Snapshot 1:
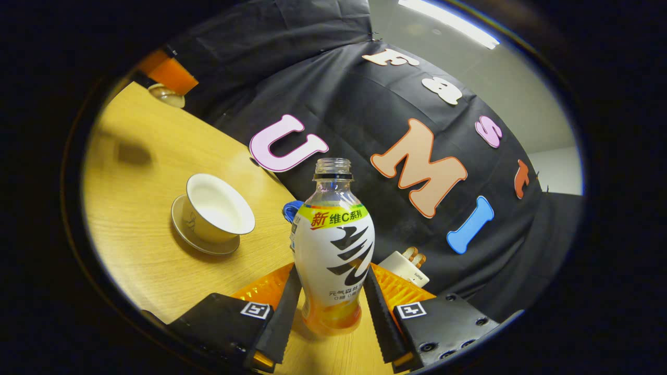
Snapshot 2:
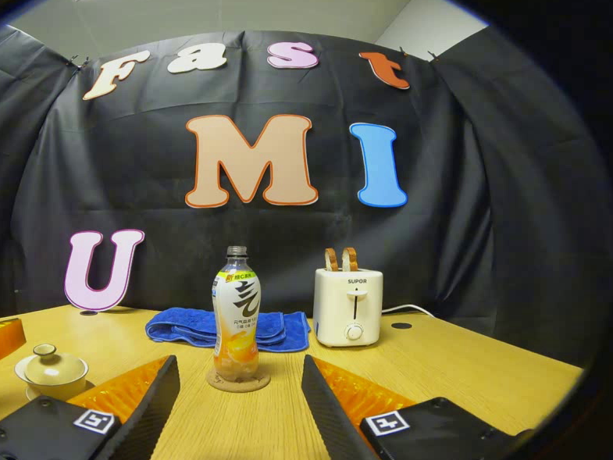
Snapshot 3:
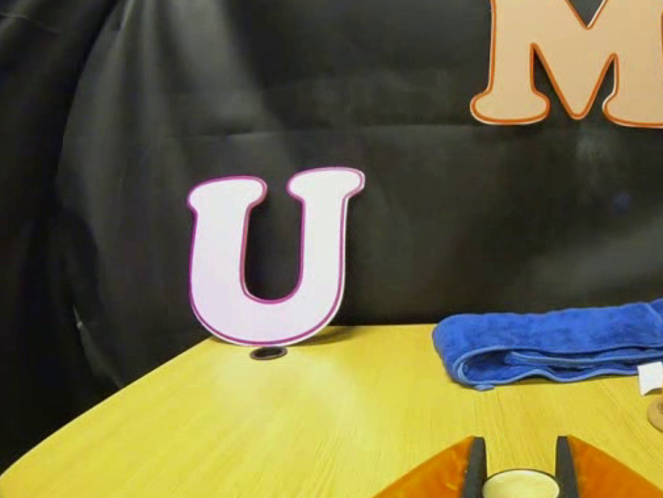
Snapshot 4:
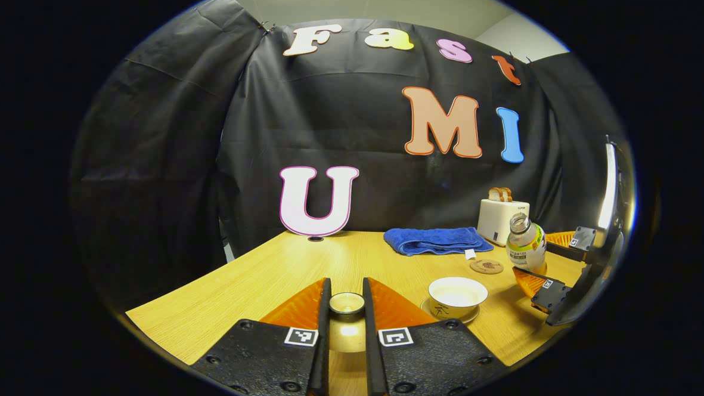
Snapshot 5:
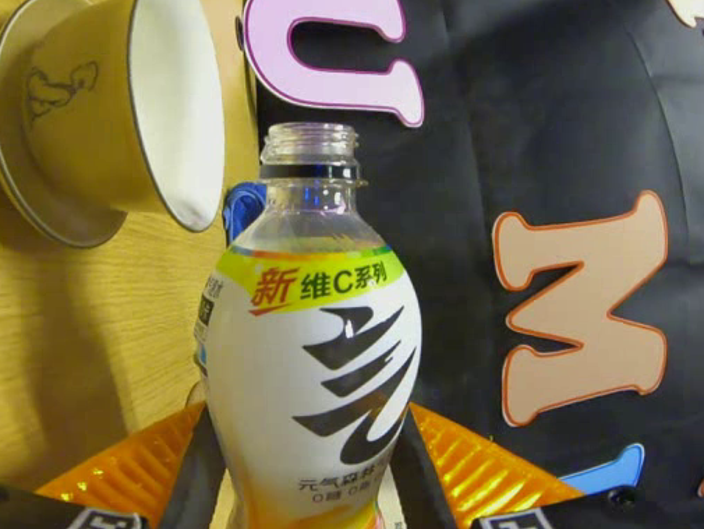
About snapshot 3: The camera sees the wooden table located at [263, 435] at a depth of 13.5 inches.
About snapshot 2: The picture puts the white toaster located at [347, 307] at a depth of 17.7 inches.
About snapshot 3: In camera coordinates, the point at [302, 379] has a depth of 19.0 inches.
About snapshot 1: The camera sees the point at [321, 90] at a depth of 29.3 inches.
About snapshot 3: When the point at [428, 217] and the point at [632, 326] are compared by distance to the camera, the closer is the point at [632, 326].
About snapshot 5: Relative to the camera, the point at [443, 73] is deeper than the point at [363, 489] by 22.7 inches.
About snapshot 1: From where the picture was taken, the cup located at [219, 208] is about 6.8 inches away.
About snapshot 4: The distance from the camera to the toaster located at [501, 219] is 20.2 inches.
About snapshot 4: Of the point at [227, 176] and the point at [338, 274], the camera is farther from the point at [227, 176].
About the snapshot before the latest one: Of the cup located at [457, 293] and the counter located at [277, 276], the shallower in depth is the cup.
